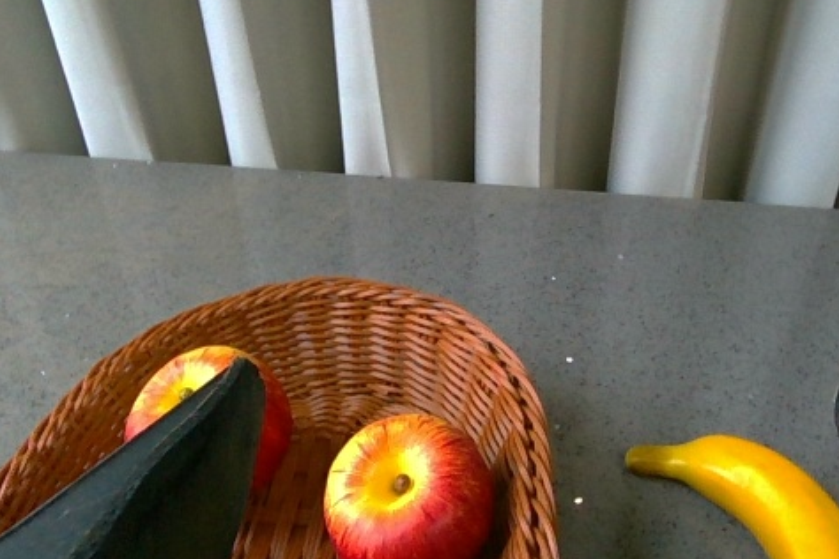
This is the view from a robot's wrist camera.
sideways and vertical correction to aim the gripper at the banana?

The move is 13.7 cm right and 20.1 cm down.

sideways and vertical correction to aim the gripper at the apple at [411, 490]?

The move is 3.6 cm left and 15.9 cm down.

Tell me the sideways offset of the wicker basket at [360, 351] relative to the end effector.

Probably 7.8 cm left.

The apple at [411, 490]: still ahead of the fingertips after they advance 30 cm in the direction they face? Yes or no?

No.

What distance along the pointing axis separates the jaws from the wicker basket?

24.6 cm ahead.

